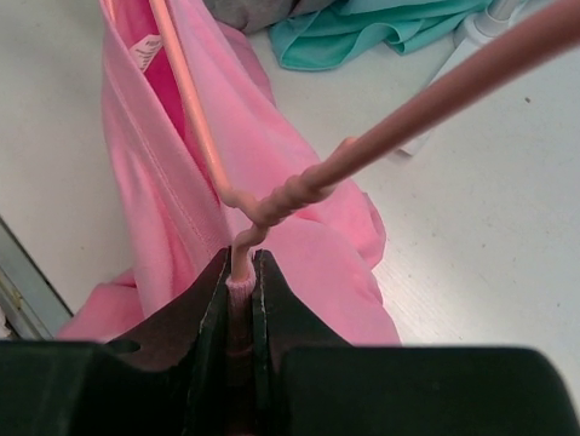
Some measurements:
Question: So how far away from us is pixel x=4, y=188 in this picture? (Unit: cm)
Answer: 40.0 cm.

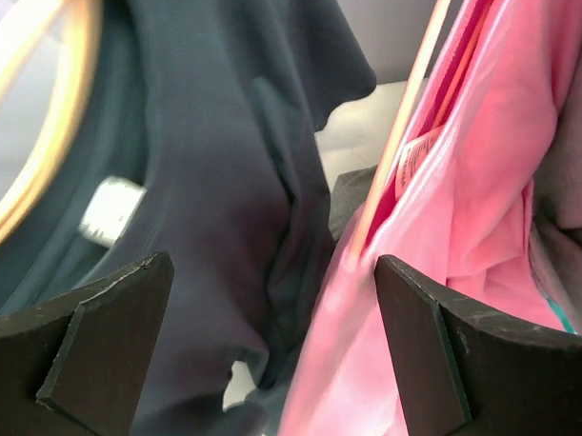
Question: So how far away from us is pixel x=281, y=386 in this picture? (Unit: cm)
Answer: 40.1 cm.

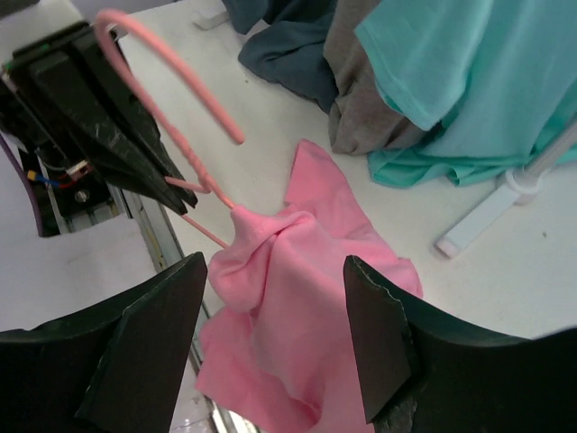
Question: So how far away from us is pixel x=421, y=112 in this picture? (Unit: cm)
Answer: 35.4 cm.

